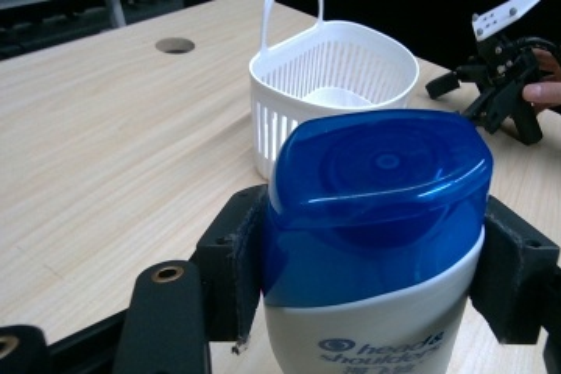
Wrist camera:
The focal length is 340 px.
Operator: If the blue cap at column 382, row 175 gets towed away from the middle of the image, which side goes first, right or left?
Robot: right
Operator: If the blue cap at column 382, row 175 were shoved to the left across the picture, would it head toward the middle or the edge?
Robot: the middle
